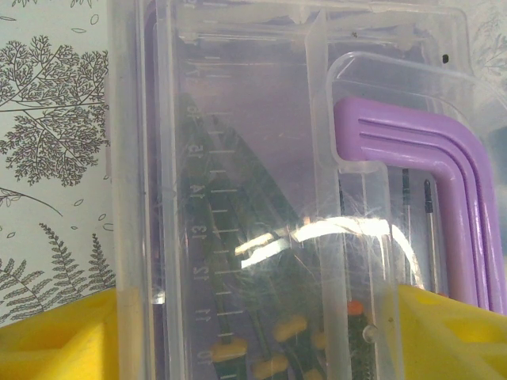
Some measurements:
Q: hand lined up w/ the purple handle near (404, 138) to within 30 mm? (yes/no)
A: no
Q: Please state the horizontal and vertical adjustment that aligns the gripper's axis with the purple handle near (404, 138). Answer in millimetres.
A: The gripper should go 51 mm right and 41 mm up.
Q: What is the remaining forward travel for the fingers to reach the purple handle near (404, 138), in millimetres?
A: 39 mm or so.
